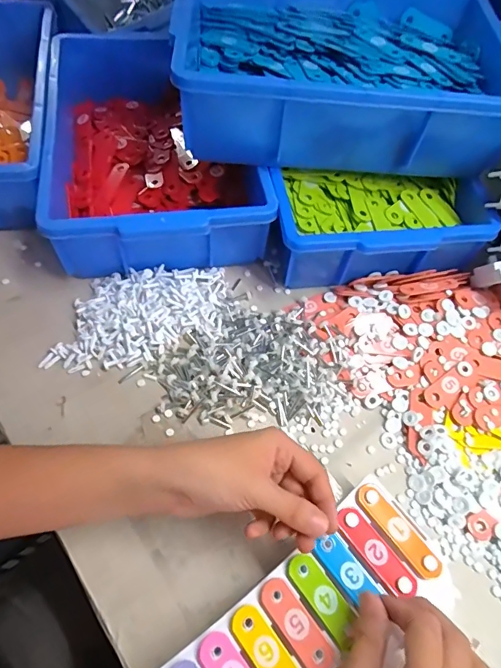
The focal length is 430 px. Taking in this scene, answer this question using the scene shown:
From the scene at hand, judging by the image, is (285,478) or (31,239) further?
(31,239)

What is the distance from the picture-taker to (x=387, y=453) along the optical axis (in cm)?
42.5

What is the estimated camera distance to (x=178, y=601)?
1.134ft

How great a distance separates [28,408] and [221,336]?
7.98 inches

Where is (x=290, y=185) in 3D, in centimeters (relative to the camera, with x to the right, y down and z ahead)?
(4.8, -17.7, 51.1)

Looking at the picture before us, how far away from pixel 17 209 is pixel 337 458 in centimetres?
45.3

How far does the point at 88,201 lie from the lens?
20.23 inches

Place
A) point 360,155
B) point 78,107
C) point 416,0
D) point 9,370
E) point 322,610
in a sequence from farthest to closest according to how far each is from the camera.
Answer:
point 78,107
point 416,0
point 360,155
point 9,370
point 322,610

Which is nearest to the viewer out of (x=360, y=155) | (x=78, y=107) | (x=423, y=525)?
(x=423, y=525)

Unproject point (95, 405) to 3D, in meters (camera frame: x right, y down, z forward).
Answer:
(-0.155, 0.072, 0.430)

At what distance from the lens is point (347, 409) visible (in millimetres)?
446

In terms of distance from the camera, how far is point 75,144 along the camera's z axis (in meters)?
0.566

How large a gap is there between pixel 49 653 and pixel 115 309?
1.092 feet

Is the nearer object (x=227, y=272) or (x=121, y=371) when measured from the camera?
(x=121, y=371)

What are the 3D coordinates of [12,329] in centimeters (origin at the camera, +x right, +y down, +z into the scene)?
(-25.6, -0.4, 46.3)

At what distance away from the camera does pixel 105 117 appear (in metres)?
0.623

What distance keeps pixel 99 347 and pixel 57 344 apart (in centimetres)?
4.5

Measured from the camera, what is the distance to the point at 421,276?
50.8 centimetres

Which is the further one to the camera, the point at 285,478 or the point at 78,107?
the point at 78,107

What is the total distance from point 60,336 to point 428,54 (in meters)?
0.536

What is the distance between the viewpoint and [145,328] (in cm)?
45.7

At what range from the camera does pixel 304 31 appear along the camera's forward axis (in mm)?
528

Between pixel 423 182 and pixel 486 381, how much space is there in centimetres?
25.3
